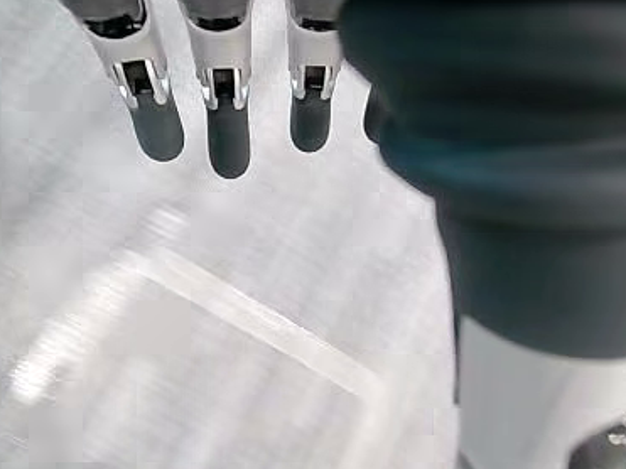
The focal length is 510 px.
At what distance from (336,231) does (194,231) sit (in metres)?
0.182

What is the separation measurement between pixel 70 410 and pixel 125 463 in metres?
0.079

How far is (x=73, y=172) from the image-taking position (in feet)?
1.581

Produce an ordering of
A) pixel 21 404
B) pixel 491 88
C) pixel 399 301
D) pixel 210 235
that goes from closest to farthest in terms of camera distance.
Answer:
1. pixel 491 88
2. pixel 21 404
3. pixel 210 235
4. pixel 399 301

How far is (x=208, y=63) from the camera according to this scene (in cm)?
14.9

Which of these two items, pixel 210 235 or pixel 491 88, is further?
pixel 210 235

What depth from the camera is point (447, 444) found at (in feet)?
2.303

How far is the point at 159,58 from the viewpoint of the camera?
0.456ft

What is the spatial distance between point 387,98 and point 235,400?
540 millimetres

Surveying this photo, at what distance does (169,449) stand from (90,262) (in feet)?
0.693

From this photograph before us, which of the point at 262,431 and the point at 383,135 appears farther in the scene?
the point at 262,431

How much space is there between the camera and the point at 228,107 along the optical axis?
165 mm

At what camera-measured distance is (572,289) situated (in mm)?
57

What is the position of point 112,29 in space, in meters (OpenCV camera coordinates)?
(-0.046, -0.047, 0.113)

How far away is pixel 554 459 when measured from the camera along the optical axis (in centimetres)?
6.6

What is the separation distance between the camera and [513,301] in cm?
6.1

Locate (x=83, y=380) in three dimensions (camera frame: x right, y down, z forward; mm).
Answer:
(-225, 143, 477)

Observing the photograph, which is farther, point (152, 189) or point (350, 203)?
point (350, 203)

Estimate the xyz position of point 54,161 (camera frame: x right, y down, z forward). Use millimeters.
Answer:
(-253, -72, 473)

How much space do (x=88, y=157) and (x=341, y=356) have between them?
0.371 m

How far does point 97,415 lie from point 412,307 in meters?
0.408

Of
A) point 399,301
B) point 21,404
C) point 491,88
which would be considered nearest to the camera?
point 491,88

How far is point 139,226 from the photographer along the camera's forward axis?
51.3 cm
